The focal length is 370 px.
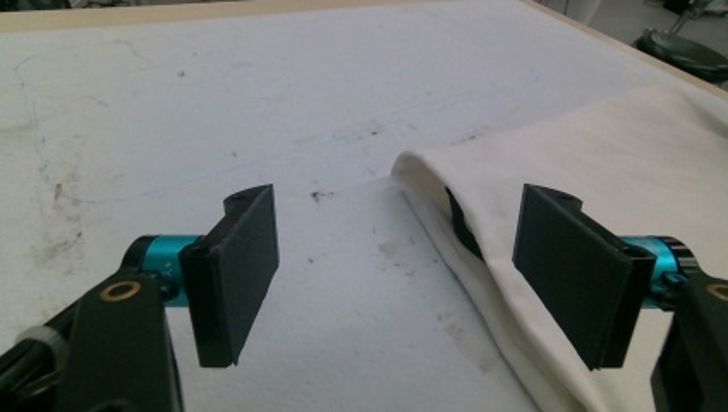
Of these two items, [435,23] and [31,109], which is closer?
[31,109]

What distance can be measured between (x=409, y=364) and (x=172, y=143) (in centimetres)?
18.1

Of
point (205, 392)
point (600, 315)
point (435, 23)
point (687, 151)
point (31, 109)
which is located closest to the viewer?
point (600, 315)

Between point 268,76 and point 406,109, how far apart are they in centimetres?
11.0

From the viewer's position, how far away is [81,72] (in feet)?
0.835

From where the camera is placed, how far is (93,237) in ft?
0.554

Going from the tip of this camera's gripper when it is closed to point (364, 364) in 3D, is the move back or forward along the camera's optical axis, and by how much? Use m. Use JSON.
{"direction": "forward", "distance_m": 0.036}

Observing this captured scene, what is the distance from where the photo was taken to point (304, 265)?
17.7 centimetres

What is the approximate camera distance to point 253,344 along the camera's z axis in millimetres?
148

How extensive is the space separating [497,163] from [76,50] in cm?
31.7

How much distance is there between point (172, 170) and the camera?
0.206 m

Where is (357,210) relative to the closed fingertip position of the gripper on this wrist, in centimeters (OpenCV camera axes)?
(-1.3, -0.5, 9.4)

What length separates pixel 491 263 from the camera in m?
0.181

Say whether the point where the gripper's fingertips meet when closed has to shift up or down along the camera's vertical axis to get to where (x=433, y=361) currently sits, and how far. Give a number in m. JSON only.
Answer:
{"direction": "down", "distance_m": 0.057}

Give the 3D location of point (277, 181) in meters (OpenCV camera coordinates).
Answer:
(-0.050, -0.014, 0.213)

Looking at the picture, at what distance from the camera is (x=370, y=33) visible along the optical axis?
0.382 meters

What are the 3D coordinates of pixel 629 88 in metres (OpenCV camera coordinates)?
(0.286, -0.127, 0.399)

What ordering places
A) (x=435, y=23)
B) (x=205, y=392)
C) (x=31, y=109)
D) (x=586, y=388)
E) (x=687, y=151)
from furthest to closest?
(x=435, y=23), (x=687, y=151), (x=31, y=109), (x=586, y=388), (x=205, y=392)

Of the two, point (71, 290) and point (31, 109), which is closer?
point (71, 290)

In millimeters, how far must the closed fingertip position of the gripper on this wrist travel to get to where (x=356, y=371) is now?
68

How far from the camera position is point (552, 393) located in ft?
0.503

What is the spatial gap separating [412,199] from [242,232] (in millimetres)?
149

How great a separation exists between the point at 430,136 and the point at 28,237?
232 millimetres

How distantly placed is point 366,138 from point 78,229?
0.551ft

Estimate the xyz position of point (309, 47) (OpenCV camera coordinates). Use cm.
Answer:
(-5.0, -14.5, 33.9)

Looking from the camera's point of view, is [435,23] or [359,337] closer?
[359,337]

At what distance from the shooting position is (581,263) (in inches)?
3.21
